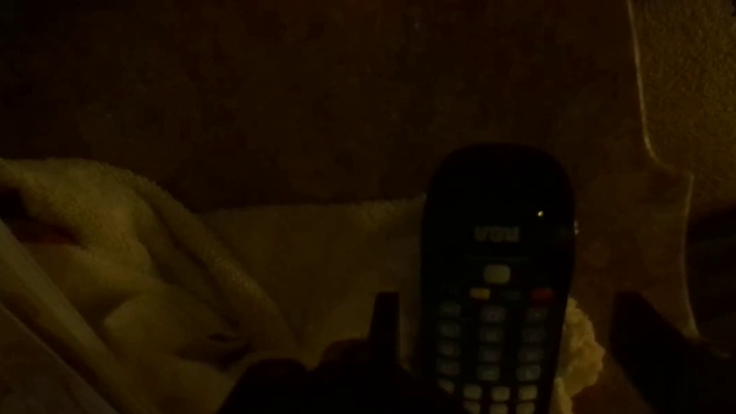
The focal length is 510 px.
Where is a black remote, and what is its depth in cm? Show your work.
Location: (498, 208)
Opposite edges: (421, 279), (569, 292)
Size in the image = sqrt((569 - 421)^2 + (292 - 279)^2) = 149 px
True size ≈ 4.8 cm
Distance = focal length * true size / size in the image = 510 * 4.8 / 149 = 16.4 cm
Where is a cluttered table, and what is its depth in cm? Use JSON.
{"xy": [301, 97], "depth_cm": 18.5}
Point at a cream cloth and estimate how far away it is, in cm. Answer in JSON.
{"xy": [171, 275], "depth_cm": 19.5}
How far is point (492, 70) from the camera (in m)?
0.176
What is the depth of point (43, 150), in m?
0.201
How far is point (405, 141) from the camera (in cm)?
18.8
